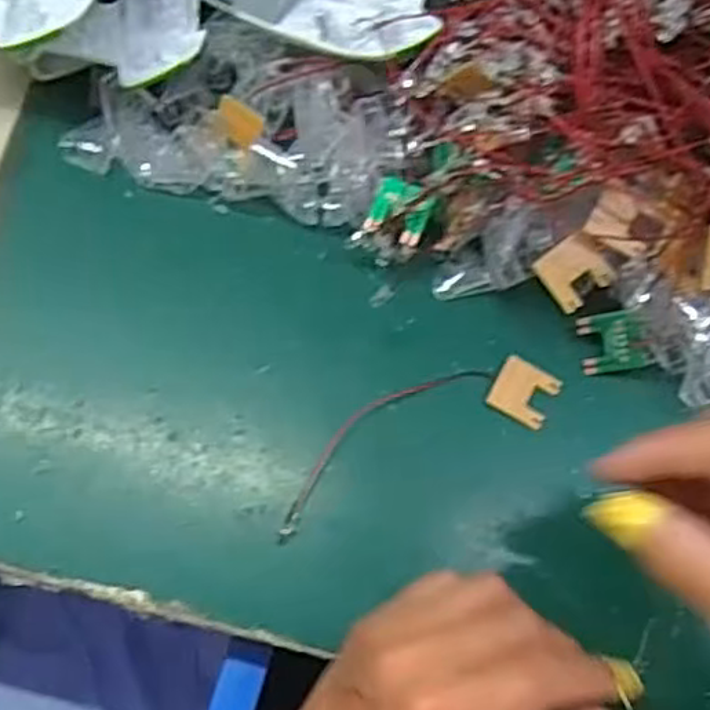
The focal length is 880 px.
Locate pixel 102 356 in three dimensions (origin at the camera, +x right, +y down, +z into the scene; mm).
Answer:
(-113, 1, 395)

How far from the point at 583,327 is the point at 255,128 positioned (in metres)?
0.17

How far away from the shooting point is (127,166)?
0.42m

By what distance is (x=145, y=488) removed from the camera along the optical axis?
37.6 centimetres

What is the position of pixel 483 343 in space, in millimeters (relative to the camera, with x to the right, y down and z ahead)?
(56, -4, 394)

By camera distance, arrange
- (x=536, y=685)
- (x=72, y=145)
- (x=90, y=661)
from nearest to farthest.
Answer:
(x=536, y=685) < (x=72, y=145) < (x=90, y=661)

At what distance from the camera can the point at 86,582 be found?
14.23 inches

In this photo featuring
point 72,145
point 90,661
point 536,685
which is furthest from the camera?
point 90,661

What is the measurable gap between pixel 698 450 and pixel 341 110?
21.7 centimetres

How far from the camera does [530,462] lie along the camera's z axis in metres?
0.38

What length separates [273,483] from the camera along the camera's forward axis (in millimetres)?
375

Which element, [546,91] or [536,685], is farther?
[546,91]

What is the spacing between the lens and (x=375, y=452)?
38.2 cm

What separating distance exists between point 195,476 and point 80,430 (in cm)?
5.5

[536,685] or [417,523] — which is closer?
[536,685]

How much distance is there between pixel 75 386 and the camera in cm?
38.9

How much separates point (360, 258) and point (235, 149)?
0.248 feet

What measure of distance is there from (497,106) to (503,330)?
9.5cm

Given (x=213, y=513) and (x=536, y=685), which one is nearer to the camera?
(x=536, y=685)

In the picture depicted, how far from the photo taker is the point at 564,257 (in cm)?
37.4

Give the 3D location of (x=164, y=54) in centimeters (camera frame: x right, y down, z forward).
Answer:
(-8.6, -13.3, 41.0)

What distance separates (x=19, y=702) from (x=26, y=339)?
1.428 ft

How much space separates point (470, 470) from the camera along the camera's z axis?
0.38 meters
